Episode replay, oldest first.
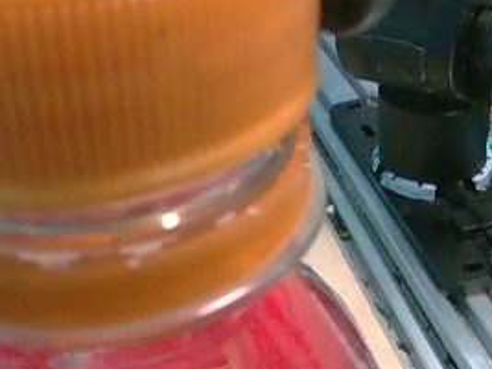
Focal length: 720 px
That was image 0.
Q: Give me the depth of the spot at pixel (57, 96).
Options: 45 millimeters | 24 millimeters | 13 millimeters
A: 45 millimeters
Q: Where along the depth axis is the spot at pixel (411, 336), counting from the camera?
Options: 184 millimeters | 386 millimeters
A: 386 millimeters
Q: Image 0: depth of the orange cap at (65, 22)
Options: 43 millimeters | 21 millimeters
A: 43 millimeters
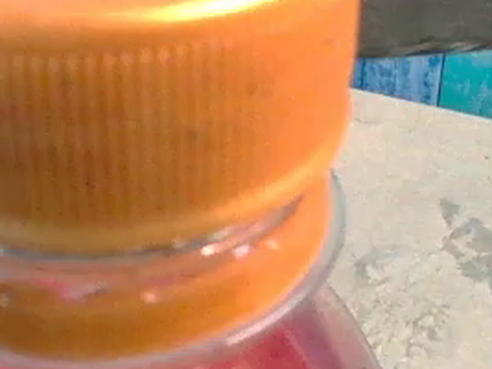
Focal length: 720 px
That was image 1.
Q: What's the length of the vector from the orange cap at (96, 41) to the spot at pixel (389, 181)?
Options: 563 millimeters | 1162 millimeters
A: 563 millimeters
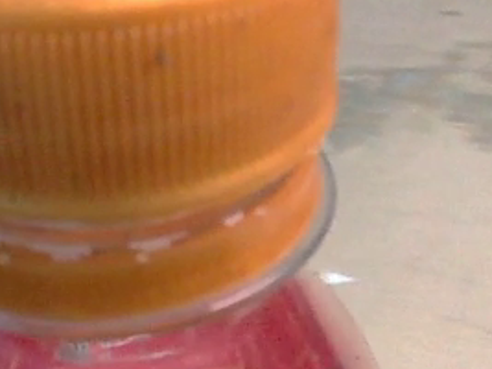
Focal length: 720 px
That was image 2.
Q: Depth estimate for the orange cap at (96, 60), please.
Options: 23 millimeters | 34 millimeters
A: 34 millimeters
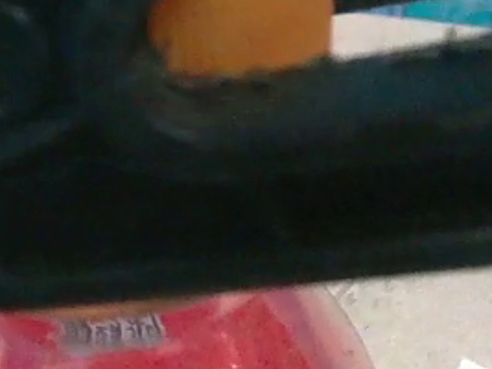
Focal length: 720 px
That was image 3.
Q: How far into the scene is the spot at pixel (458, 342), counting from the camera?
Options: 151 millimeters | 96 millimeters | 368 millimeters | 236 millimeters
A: 368 millimeters
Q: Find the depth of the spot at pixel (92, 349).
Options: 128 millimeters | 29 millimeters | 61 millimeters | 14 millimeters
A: 61 millimeters
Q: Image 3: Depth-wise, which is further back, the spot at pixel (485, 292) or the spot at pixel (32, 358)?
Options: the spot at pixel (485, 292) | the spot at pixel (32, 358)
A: the spot at pixel (485, 292)
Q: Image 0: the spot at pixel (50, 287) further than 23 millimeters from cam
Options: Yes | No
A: Yes
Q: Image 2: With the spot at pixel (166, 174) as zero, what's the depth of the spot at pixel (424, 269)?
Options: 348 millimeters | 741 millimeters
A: 348 millimeters
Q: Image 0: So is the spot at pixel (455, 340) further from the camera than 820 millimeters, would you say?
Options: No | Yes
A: No
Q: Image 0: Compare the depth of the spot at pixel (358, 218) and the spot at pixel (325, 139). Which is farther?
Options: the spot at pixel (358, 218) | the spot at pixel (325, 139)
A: the spot at pixel (325, 139)
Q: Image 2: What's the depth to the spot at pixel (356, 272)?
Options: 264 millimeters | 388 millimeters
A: 388 millimeters
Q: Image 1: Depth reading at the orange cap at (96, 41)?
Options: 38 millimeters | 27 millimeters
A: 38 millimeters
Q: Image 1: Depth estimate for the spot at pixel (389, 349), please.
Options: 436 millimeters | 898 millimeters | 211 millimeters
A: 436 millimeters
